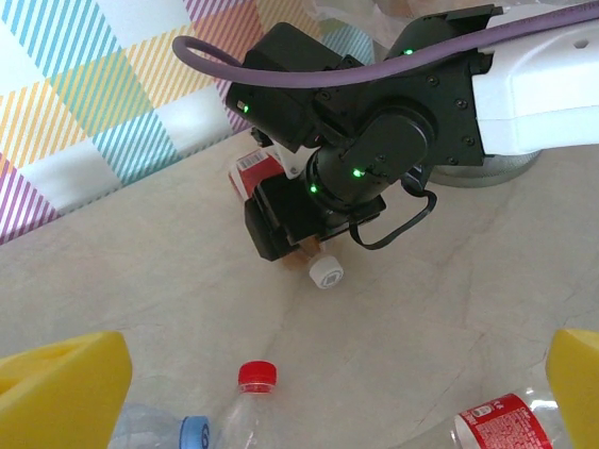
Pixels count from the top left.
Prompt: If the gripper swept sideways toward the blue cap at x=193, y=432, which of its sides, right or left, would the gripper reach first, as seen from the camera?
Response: right

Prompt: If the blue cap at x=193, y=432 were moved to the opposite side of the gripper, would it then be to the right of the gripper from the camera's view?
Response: yes

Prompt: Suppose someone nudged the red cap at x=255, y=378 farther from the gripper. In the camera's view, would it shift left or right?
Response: left

